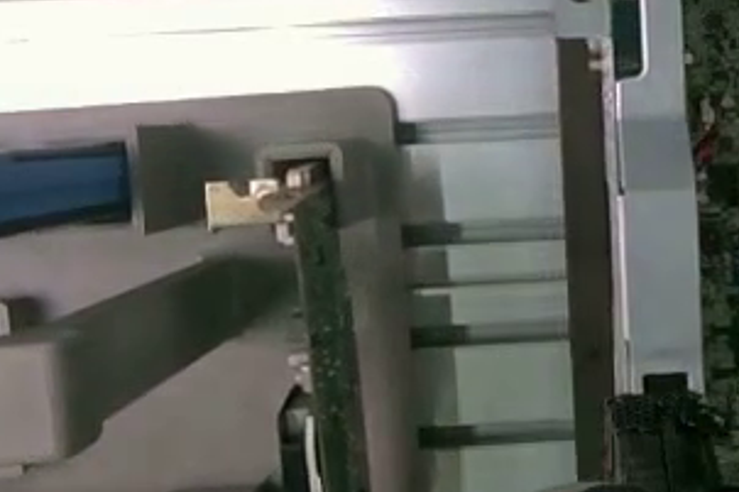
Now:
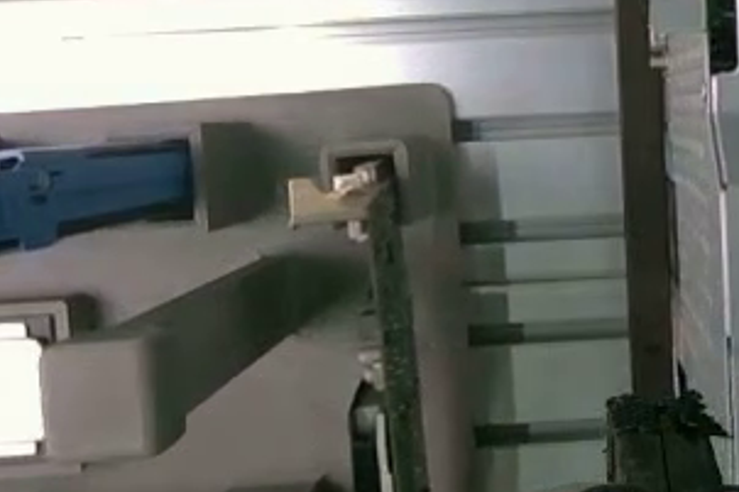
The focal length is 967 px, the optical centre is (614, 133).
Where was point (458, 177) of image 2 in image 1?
[401, 180]
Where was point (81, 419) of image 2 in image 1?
out of view
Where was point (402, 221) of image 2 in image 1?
[338, 224]
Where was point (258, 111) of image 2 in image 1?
[198, 114]
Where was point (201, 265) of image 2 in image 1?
[139, 267]
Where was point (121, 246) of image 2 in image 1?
[64, 248]
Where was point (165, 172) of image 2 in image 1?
[101, 175]
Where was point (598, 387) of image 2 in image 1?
[542, 389]
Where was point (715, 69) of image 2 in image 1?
[620, 74]
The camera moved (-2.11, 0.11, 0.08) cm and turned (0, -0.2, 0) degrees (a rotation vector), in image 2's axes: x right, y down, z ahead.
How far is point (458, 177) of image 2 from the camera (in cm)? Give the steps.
In image 1: (401, 180)
Lens distortion: small
With the camera's turn undone = (401, 180) rotated by (0, 0.2, 0) degrees = (405, 180)
Parallax in x = 405 − 458 = -53 px
Pixels from centre = 405 − 614 = -209 px
Depth = (focal length × move right − pixels from centre × move ahead) ÷ parallax = (967 × (-2.11) − (-209) × 0.08) ÷ (-53) = (-2040.37 − (-16.72)) ÷ (-53) = -2023.65 ÷ (-53) = 38.2 cm
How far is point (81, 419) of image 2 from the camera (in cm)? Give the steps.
In image 1: out of view, so can't triangulate
Depth by eye ≈ 22.5 cm
